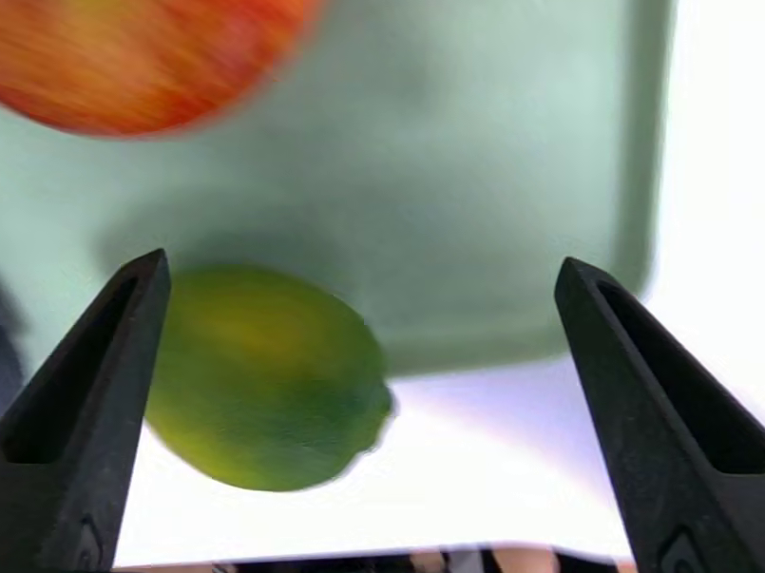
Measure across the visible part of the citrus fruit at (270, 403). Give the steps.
True size ≈ 6.2 cm
Edges: (254, 490), (294, 277)
Apparent size = √((294 - 254)² + (490 - 277)²) = 217 px
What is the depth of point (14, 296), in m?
0.22
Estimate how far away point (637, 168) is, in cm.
17.2
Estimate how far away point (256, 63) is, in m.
0.11
